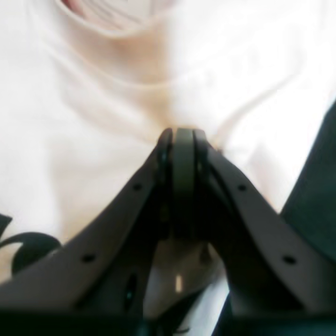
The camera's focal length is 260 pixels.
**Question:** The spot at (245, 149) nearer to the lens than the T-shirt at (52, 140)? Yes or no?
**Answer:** Yes.

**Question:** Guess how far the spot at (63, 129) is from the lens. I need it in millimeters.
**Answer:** 137 mm.

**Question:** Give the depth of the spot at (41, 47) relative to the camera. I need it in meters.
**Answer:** 0.137 m.

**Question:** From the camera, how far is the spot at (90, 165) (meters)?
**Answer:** 0.134 m.

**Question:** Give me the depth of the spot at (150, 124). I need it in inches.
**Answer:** 5.0 in.

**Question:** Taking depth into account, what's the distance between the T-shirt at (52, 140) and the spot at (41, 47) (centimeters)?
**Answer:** 4.9 cm.

